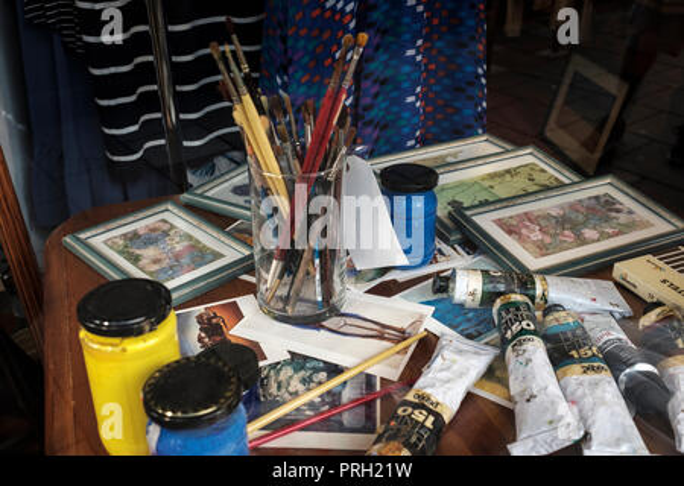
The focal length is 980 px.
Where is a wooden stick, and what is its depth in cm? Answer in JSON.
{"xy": [330, 385], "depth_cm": 86.1}
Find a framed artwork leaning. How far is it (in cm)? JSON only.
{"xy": [163, 249], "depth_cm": 105.4}
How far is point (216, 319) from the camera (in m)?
0.957
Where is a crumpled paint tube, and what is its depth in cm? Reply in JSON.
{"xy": [532, 290], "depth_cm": 94.5}
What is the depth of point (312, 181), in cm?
89.7
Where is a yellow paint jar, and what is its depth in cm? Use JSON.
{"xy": [125, 356], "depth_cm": 76.6}
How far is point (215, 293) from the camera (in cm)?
99.8
